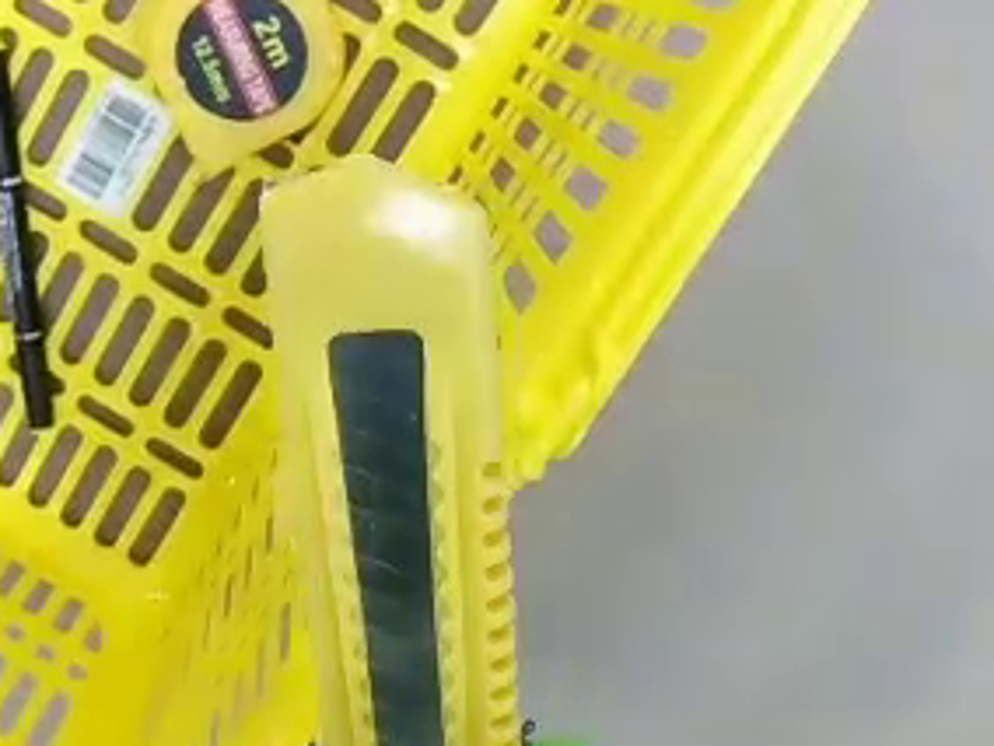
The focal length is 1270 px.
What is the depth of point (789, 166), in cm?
38.9
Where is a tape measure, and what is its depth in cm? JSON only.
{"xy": [243, 47], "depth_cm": 36.2}
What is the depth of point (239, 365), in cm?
42.0
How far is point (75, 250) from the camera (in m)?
0.41
